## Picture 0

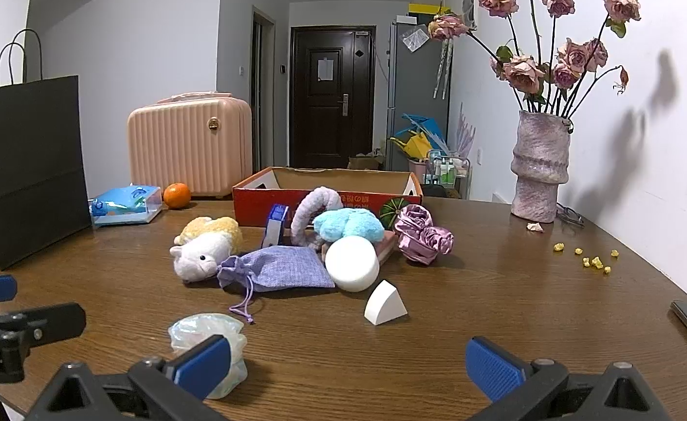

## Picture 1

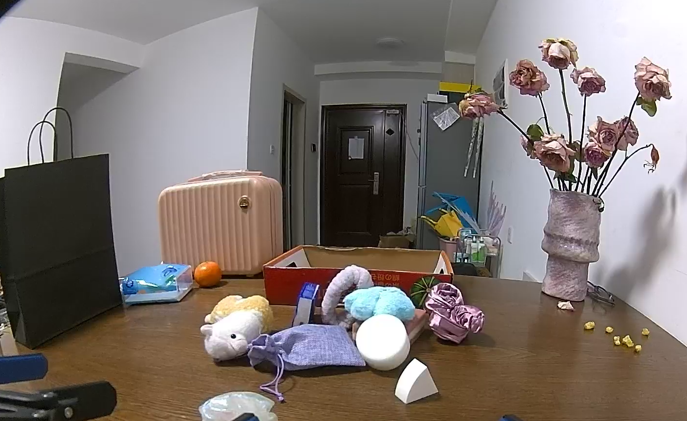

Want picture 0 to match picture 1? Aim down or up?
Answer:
Up
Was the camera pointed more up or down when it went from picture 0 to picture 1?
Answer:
Up
